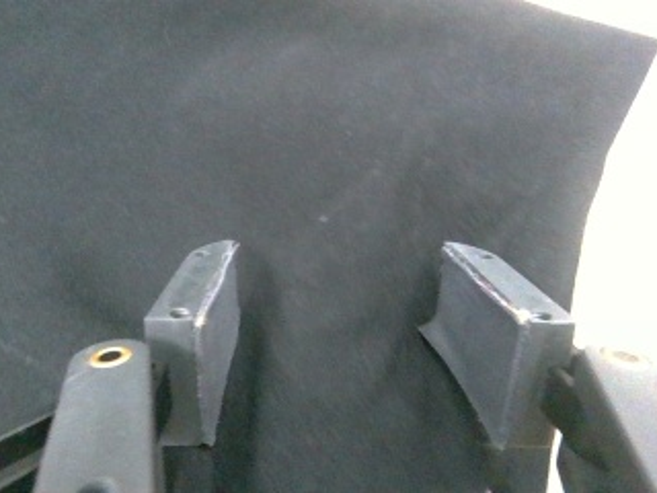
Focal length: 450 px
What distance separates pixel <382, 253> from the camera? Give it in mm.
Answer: Close to 136 millimeters.
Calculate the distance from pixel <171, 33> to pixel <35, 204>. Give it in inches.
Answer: Best guess: 3.5 inches.
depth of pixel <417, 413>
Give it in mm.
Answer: 107 millimeters, roughly.
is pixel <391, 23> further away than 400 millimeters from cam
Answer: no
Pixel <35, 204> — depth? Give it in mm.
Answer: Its depth is about 146 millimeters.
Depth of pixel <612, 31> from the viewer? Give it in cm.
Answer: Approximately 18.2 centimeters.
